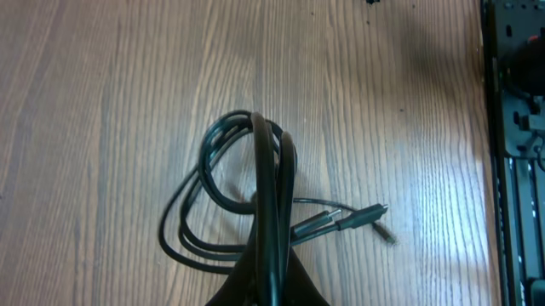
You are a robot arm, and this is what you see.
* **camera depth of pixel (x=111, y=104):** 0.351 meters
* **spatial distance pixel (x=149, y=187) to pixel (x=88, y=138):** 0.104 meters
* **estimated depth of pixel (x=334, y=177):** 0.331 meters
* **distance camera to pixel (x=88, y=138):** 0.343 meters
